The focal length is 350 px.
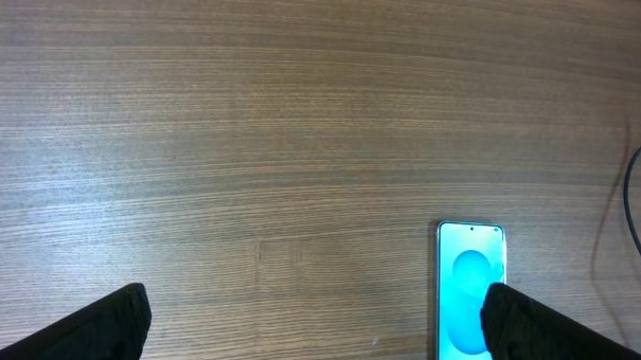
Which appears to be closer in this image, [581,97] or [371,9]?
[371,9]

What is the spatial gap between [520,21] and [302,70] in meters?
0.268

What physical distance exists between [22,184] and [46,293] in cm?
9.2

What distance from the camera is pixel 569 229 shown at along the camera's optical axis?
363 mm

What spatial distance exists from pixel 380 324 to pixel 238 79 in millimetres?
264

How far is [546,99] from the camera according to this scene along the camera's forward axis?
1.265 feet

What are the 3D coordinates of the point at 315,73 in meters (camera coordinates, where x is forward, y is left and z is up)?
(0.342, 0.005, 0.106)

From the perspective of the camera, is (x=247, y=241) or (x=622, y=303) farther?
(x=622, y=303)

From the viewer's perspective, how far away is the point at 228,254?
0.300 m

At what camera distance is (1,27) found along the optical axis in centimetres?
29.8

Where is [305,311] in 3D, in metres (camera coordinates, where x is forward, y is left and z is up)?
(0.303, 0.013, -0.117)

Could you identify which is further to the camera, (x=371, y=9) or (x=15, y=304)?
(x=371, y=9)

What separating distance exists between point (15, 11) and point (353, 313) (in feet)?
1.333

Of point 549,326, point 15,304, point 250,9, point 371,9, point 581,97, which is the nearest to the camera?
point 549,326

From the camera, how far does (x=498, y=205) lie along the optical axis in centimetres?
35.3

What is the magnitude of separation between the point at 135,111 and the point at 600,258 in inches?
19.32

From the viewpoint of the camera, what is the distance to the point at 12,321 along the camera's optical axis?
26.4cm

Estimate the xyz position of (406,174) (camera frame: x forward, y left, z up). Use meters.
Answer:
(0.341, -0.085, 0.006)

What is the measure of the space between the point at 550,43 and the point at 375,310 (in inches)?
14.35

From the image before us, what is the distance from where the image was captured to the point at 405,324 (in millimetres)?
317

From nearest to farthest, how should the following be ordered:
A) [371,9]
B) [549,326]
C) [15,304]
[549,326] < [15,304] < [371,9]

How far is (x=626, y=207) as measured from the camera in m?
0.378

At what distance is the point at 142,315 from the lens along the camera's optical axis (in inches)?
3.61
